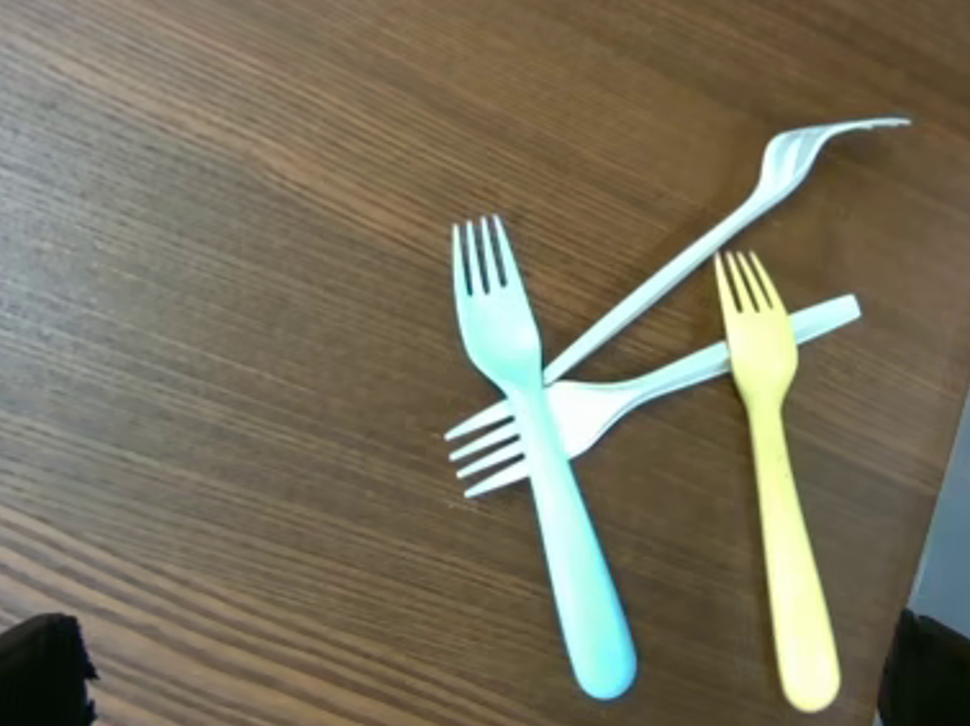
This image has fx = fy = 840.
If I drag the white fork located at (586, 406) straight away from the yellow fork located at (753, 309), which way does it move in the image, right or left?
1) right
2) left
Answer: 2
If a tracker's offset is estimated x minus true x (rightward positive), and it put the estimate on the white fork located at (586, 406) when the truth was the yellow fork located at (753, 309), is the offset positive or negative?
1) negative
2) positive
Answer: 1
